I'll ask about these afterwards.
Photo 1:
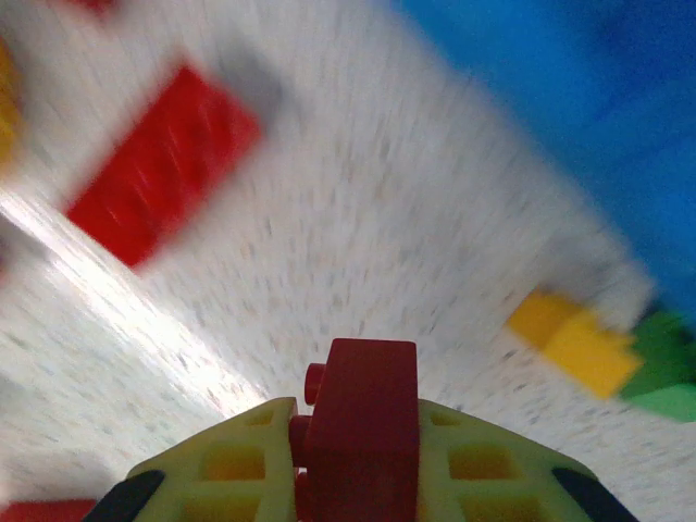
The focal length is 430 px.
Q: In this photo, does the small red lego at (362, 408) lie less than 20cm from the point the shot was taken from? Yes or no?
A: yes
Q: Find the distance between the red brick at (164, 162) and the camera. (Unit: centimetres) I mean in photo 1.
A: 13.3
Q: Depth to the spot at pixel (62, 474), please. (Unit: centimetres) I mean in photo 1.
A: 18.0
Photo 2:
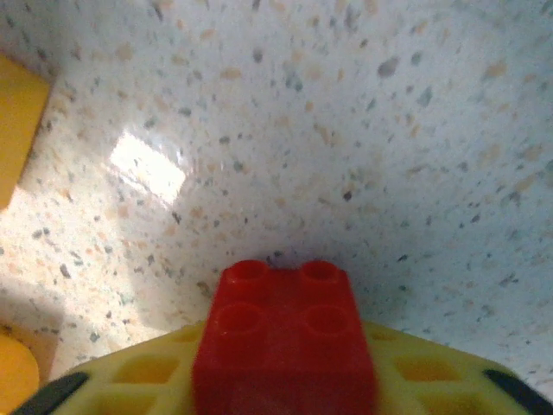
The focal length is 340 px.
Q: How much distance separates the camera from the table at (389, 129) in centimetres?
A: 7.1
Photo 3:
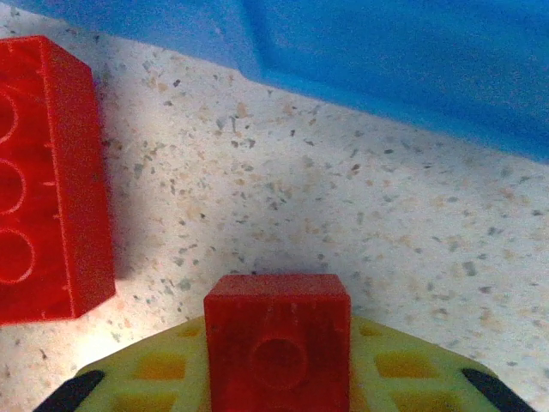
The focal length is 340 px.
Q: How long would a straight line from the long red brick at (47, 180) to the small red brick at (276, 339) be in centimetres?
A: 6.5
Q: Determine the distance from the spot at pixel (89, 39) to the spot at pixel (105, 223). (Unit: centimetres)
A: 5.3
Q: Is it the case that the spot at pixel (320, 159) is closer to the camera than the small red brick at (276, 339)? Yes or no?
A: no
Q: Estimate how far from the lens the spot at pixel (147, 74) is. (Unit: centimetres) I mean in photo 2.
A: 6.8
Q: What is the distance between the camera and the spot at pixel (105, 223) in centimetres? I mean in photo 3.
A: 9.0
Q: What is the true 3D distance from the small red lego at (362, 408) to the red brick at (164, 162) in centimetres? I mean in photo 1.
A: 10.2
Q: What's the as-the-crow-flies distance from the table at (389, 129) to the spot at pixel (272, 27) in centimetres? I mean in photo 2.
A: 3.1
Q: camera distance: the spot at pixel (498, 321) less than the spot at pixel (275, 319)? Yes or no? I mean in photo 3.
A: no
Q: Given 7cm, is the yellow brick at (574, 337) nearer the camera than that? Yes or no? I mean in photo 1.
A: no
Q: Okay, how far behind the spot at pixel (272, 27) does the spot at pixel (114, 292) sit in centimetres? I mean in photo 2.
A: 2.7
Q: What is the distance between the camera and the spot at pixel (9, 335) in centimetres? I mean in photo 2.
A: 9.7
